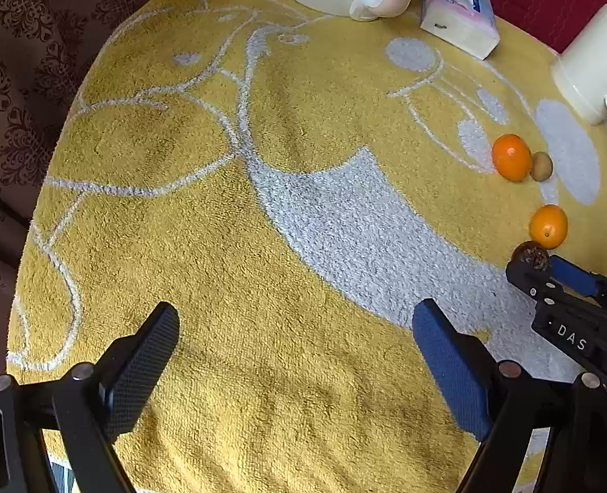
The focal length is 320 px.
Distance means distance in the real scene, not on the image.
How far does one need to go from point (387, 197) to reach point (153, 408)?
8.15 inches

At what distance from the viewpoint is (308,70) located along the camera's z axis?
241 mm

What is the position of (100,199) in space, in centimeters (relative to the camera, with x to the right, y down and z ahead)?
(-13.7, -2.9, 18.5)

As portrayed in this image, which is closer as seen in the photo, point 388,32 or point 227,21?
point 227,21

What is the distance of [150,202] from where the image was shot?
0.195 meters

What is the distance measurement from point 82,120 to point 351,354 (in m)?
0.257

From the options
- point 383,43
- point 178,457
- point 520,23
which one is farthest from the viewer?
point 520,23

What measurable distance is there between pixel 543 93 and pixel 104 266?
517 millimetres

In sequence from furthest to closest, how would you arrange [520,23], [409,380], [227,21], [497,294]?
[520,23] > [227,21] > [497,294] > [409,380]

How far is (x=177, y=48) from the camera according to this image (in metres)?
0.228

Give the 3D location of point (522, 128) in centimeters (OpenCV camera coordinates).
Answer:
(23.7, -12.0, 26.9)

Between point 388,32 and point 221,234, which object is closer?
point 221,234

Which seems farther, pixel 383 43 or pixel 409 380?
pixel 383 43

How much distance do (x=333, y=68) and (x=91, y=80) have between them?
0.210 meters

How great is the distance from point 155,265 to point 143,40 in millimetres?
206

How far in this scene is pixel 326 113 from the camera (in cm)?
23.3

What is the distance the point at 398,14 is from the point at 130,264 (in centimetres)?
30.7

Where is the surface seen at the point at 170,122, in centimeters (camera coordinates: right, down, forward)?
(-9.9, -9.0, 21.1)

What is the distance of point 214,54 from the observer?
230mm

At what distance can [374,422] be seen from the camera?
0.176m

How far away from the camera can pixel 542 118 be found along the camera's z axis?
287mm

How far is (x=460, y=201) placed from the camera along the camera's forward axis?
23.3 centimetres

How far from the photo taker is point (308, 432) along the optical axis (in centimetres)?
16.8
